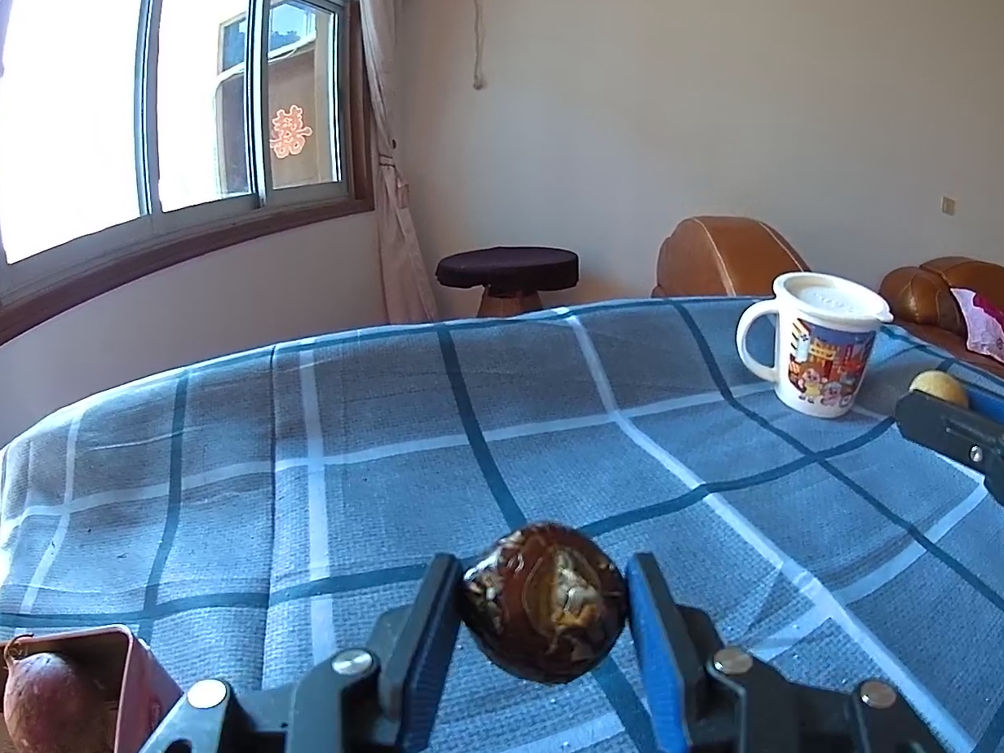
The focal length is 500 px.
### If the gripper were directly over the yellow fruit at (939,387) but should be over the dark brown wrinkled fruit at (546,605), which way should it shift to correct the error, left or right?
Left

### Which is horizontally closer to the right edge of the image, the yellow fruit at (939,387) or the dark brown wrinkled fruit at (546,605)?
The yellow fruit

